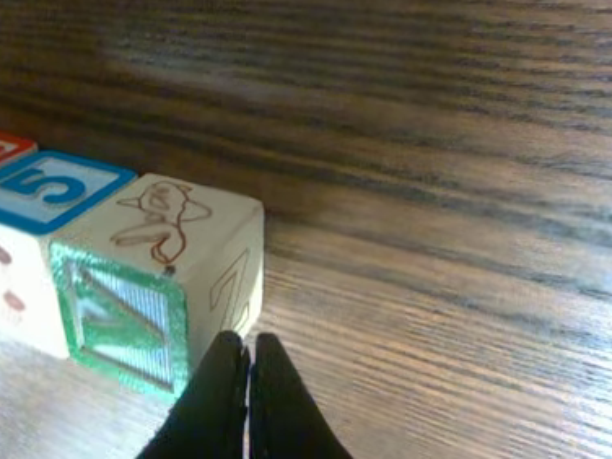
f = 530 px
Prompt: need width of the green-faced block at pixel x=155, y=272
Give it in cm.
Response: Probably around 4 cm.

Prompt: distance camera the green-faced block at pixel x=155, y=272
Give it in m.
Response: Approximately 0.09 m.

